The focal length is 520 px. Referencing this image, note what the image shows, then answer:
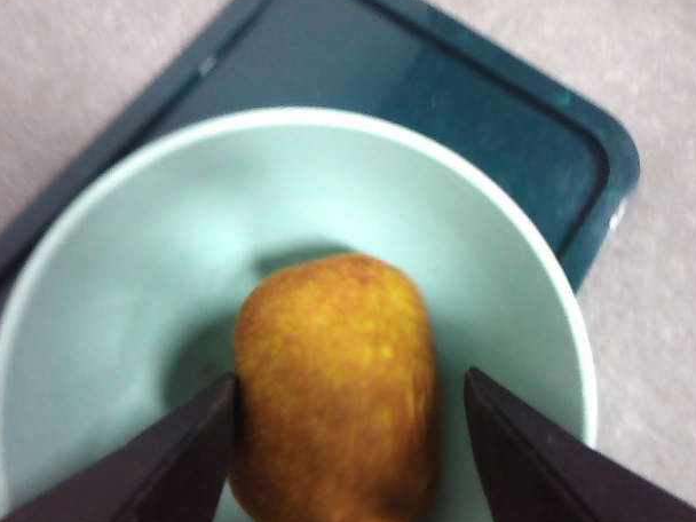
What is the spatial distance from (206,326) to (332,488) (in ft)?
0.248

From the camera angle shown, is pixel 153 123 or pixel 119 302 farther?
pixel 153 123

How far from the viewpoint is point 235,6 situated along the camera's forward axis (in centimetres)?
20.0

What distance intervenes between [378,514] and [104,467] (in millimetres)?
54

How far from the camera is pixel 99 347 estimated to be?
133 millimetres

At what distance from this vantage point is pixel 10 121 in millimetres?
184

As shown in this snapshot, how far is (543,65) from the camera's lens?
207mm

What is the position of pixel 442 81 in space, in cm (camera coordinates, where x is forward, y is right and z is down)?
(19.9, 3.6, -6.9)

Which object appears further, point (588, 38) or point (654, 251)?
point (588, 38)

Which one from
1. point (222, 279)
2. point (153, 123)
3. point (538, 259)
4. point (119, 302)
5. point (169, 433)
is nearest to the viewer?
point (169, 433)

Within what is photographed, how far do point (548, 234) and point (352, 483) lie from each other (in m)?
0.117

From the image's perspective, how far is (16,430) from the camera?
0.107 metres

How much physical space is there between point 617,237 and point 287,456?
144mm

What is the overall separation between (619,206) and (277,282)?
0.130 m

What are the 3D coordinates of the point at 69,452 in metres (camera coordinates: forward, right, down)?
(0.118, -0.062, 0.043)

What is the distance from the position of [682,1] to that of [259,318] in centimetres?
23.1

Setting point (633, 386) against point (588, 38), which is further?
point (588, 38)

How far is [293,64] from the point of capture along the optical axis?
19.7 cm

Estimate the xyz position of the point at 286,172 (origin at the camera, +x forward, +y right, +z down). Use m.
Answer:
(0.143, -0.017, -0.024)

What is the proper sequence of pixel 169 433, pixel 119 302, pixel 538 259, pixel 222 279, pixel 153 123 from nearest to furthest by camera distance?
1. pixel 169 433
2. pixel 538 259
3. pixel 119 302
4. pixel 222 279
5. pixel 153 123

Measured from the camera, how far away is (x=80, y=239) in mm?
121

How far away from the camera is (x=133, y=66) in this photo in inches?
7.65

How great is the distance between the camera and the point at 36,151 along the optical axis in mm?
182
